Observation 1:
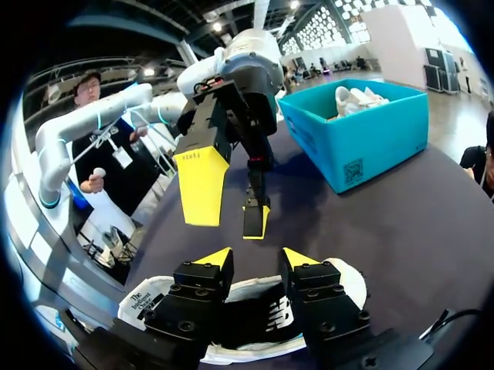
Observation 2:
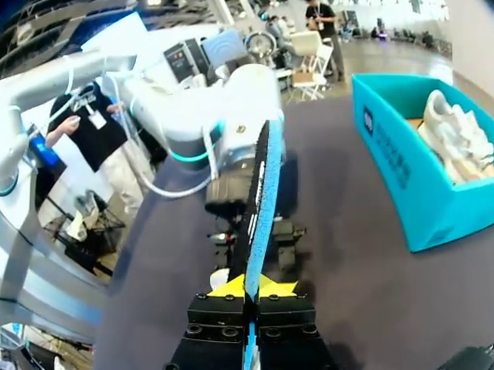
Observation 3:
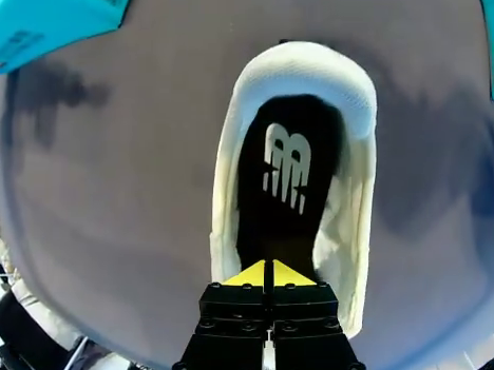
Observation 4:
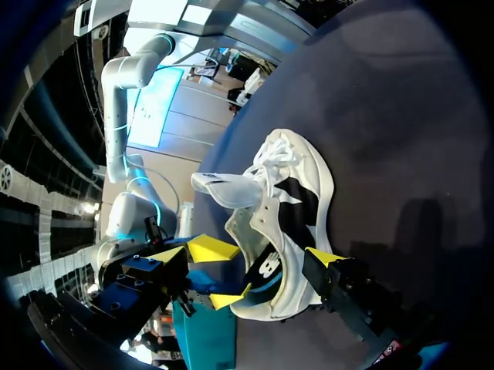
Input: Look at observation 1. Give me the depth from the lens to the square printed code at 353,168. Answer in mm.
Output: 245
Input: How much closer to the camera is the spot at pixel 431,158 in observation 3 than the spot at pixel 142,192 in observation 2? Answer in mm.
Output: 1061
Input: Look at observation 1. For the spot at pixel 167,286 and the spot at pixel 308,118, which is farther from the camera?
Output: spot at pixel 308,118
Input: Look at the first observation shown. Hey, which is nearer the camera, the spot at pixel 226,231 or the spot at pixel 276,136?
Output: spot at pixel 226,231
